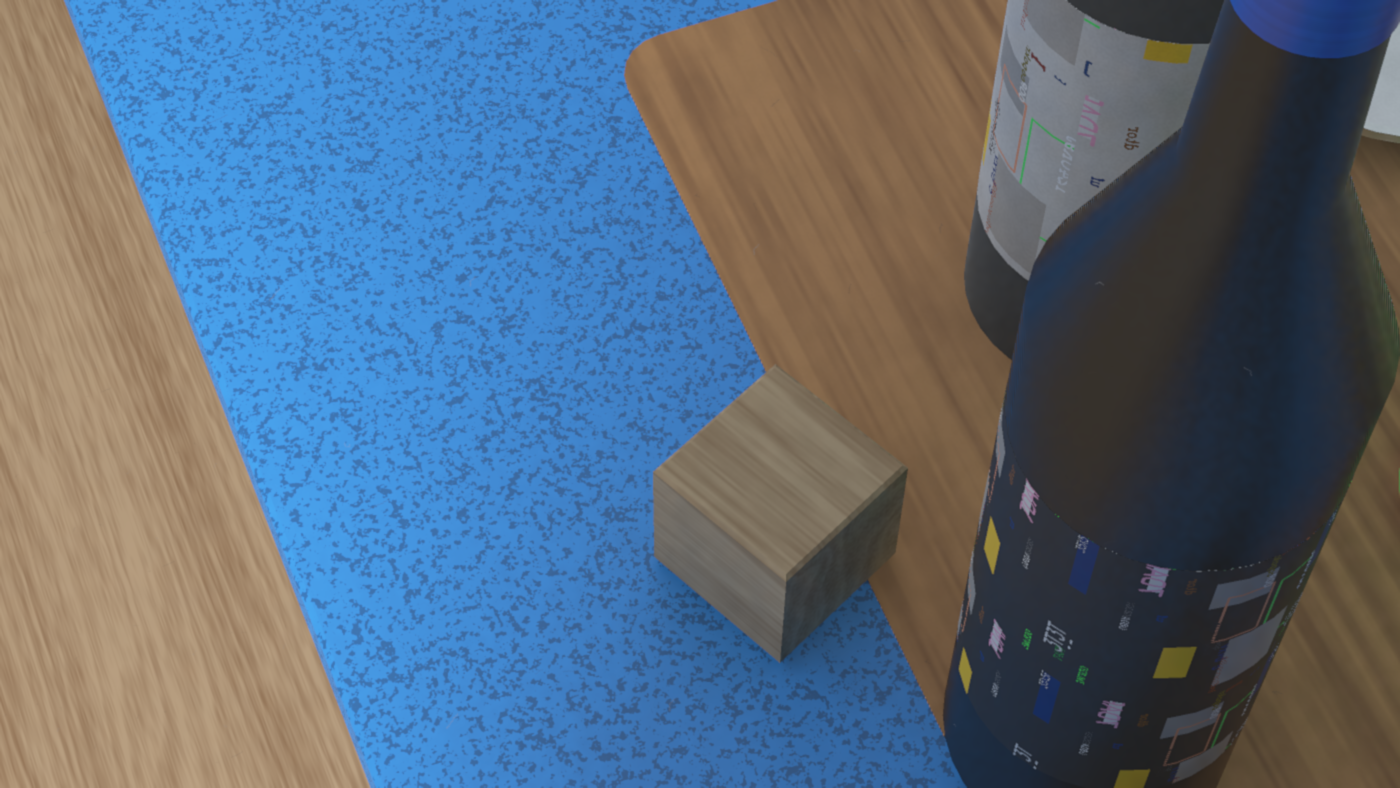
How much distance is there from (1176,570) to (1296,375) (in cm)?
6.0

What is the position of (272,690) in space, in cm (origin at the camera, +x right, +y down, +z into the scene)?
(-29.1, 20.2, 168.0)

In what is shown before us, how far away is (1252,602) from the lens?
0.528 m

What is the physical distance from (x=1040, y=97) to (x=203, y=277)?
26.1cm

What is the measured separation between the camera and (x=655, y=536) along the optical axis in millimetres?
672

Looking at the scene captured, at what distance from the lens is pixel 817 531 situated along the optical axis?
2.079 feet

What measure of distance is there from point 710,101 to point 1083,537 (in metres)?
0.296

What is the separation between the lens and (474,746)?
2.140 feet

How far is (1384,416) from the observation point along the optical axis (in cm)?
71.1

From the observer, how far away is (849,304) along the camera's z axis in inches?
28.79

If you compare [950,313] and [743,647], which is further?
[950,313]

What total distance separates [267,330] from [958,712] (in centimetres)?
23.7

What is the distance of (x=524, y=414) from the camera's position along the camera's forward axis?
710 mm

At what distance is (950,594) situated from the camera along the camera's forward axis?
26.69 inches

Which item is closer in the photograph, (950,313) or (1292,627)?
(1292,627)

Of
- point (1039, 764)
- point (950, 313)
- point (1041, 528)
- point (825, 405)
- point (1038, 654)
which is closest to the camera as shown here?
point (1041, 528)

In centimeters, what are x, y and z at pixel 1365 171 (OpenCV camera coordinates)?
(20.5, -6.9, 76.0)
